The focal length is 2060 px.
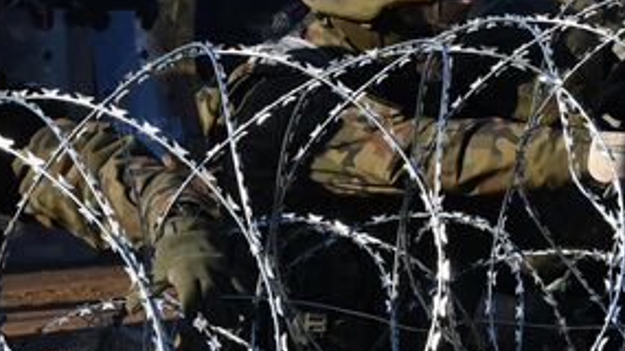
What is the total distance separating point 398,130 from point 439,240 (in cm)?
121

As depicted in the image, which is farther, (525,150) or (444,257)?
(525,150)

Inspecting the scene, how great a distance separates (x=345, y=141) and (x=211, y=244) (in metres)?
0.77

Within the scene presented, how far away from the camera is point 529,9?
578 cm

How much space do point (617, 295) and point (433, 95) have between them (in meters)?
1.66

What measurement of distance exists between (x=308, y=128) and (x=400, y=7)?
1.36ft

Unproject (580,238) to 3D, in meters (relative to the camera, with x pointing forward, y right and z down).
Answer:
(4.54, 0.59, 0.14)

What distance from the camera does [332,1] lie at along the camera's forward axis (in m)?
4.59

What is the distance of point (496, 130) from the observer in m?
4.16

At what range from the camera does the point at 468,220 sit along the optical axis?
3.57 metres

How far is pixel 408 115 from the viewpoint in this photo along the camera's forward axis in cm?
456

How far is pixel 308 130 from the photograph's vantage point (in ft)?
14.3

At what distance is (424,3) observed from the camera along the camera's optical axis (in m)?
4.57

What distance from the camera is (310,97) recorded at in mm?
4365

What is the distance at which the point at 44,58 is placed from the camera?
36.6 ft

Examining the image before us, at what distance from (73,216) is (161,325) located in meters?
1.25

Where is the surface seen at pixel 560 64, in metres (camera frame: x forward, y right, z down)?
(5.75, 0.70, -0.31)

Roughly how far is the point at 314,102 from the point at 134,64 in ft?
24.4

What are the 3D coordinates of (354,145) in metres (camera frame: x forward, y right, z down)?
(4.26, 0.09, -0.06)

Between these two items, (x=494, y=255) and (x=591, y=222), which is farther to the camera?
(x=591, y=222)

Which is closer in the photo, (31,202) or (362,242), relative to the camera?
(362,242)
